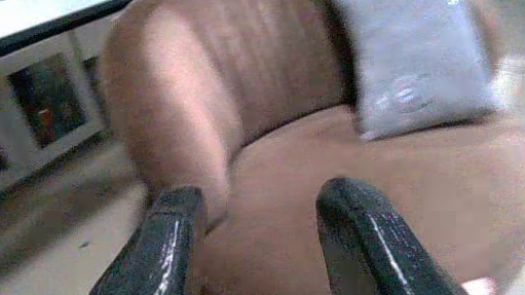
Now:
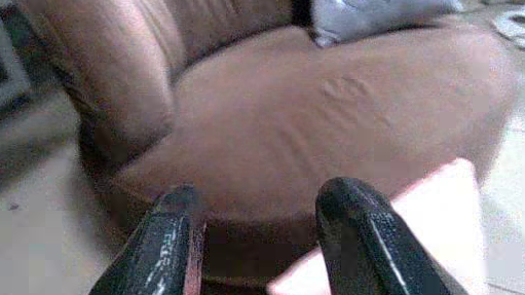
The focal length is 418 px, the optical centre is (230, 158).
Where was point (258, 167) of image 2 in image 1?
[298, 264]
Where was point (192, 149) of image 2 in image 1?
[243, 239]
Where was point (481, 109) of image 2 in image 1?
[508, 223]
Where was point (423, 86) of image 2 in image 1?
[455, 197]
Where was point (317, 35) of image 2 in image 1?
[363, 131]
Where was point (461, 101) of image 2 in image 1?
[490, 214]
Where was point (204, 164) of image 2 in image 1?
[253, 256]
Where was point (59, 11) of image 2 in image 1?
[144, 128]
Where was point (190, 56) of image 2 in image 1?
[248, 136]
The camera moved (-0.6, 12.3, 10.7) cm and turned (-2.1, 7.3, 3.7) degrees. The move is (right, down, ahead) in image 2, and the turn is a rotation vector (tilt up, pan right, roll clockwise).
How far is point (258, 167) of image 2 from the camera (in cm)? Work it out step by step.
In image 1: (298, 264)
Lens distortion: small
Corrected for the turn = (298, 264) rotated by (2.1, -7.3, -3.7) degrees = (250, 244)
Disparity in y = 244 - 167 = 77 px
Pixels from centre = 244 - 158 = 86 px
Depth = (focal length · move down - pixels from centre · move ahead) / disparity = (418 · 12.3 - 86 · 10.7) / 77 = (5141.4 - 920.2) / 77 = 4221.2 / 77 = 54.8 cm
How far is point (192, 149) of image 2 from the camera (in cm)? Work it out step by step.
In image 1: (243, 239)
Lens distortion: small
Corrected for the turn = (243, 239) rotated by (2.1, -7.3, -3.7) degrees = (194, 224)
Disparity in y = 224 - 149 = 75 px
Pixels from centre = 224 - 158 = 66 px
Depth = (focal length · move down - pixels from centre · move ahead) / disparity = (418 · 12.3 - 66 · 10.7) / 75 = (5141.4 - 706.2) / 75 = 4435.2 / 75 = 59.1 cm
